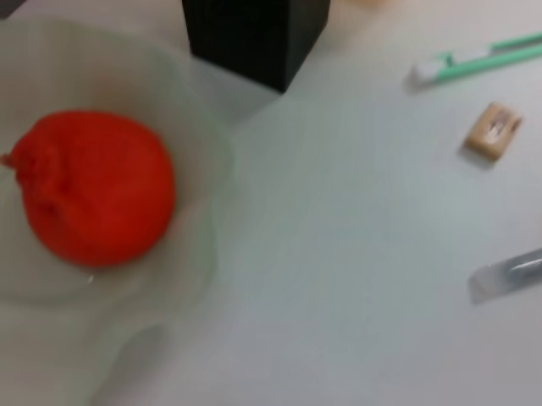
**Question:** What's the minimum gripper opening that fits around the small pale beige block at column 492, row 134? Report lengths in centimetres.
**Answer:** approximately 2.6 centimeters

